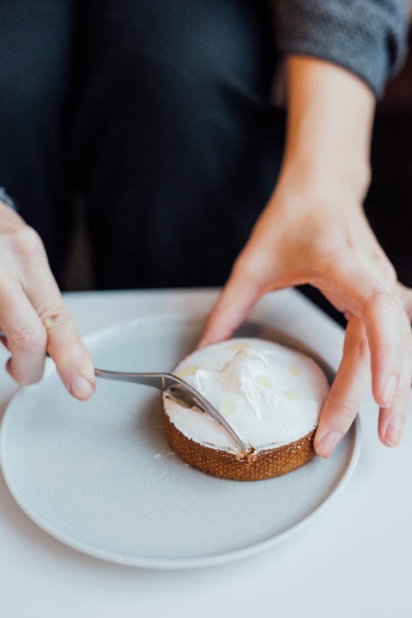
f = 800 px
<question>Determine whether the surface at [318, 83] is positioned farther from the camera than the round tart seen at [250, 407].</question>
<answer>Yes</answer>
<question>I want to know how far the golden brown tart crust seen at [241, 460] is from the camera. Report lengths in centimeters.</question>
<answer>39.0 centimeters</answer>
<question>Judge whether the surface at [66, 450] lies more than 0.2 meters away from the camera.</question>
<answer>Yes</answer>
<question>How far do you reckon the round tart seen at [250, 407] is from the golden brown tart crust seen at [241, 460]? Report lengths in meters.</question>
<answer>0.027 meters</answer>
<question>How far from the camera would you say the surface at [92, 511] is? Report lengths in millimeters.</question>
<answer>388 millimeters</answer>
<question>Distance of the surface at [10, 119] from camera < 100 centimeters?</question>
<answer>Yes</answer>
